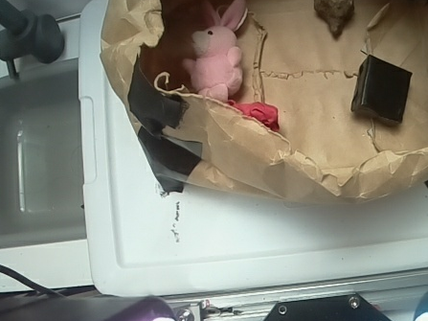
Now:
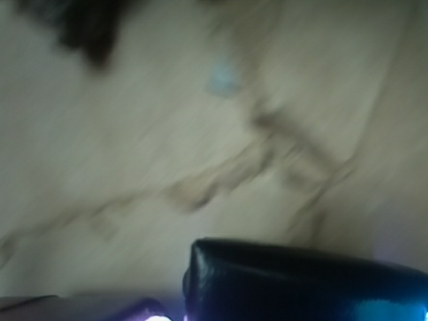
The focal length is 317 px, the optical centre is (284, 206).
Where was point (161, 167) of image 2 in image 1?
[343, 66]
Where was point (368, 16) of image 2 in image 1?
[404, 44]
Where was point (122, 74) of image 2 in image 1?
[340, 42]
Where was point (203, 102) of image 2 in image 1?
[357, 54]
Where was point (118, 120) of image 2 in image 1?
[336, 52]
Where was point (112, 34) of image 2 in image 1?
[340, 32]
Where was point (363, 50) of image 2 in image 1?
[400, 52]
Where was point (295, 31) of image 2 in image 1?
[384, 43]
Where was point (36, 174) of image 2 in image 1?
[314, 59]
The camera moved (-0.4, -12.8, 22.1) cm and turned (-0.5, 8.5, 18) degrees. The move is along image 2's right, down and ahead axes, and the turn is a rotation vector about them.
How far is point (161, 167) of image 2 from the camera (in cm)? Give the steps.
Match in image 1: (343, 66)
Lens distortion: small
With the camera's turn undone = (343, 66) rotated by (0.5, -8.5, -18) degrees = (250, 60)
Parallax in y = 60 - 167 = -107 px
Pixels from centre = 60 - 206 = -146 px
Depth = (focal length × move down - pixels from centre × move ahead) / parallax = (317 × (-12.8) - (-146) × 22.1) / (-107) = (-4057.6 - (-3226.6)) / (-107) = -831 / (-107) = 7.8 cm
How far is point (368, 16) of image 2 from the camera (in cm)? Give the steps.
Match in image 1: (404, 44)
Lens distortion: too large to triangulate
Depth ≈ 7.6 cm
